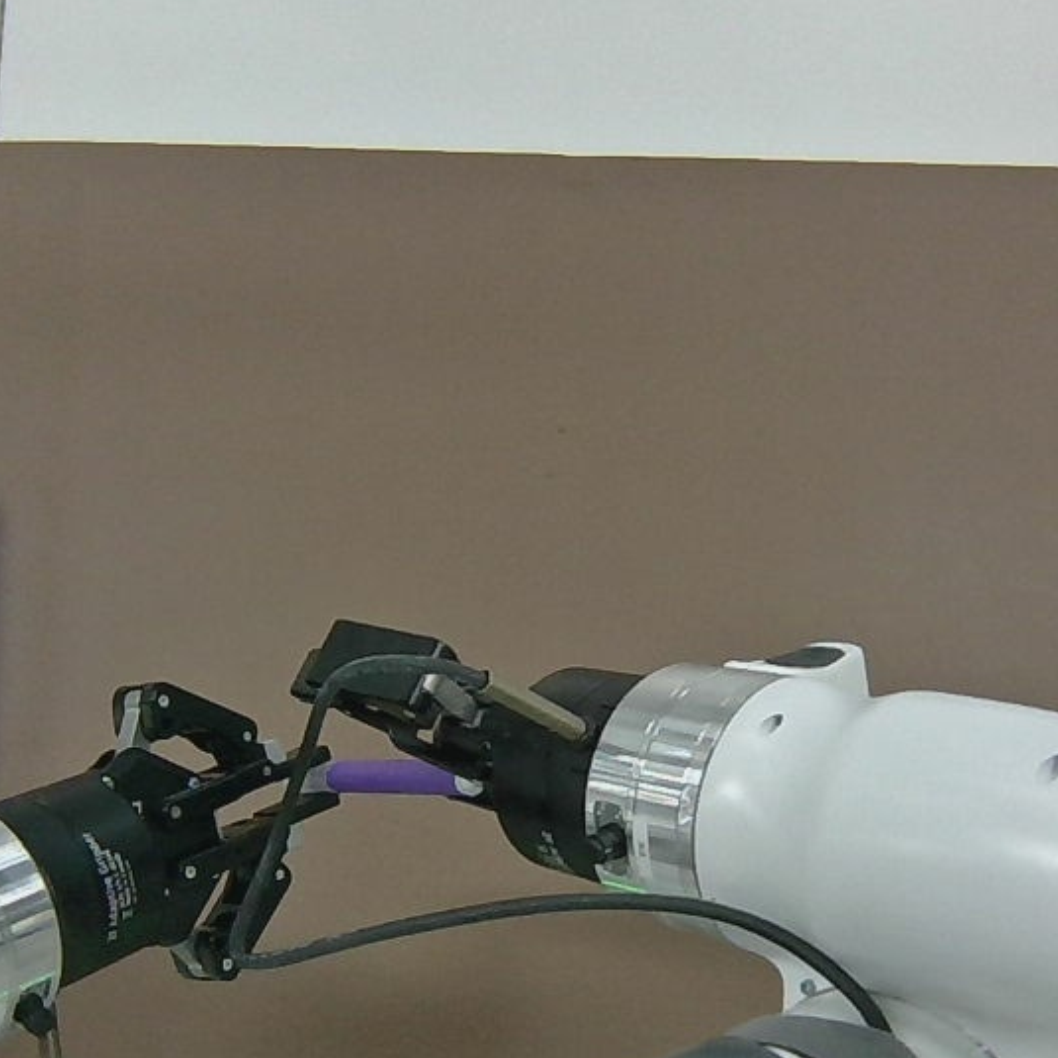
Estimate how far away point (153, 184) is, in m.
0.92
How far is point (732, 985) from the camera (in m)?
0.85
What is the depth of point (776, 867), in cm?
38.6
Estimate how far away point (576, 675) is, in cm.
48.5
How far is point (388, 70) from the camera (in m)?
0.94
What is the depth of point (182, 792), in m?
0.56
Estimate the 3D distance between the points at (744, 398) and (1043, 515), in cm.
21.2
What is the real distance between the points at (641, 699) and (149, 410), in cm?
58.4
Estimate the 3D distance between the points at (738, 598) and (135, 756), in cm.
45.3
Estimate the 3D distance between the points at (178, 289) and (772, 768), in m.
0.68
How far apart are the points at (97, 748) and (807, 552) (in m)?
0.48
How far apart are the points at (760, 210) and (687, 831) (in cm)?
65.0
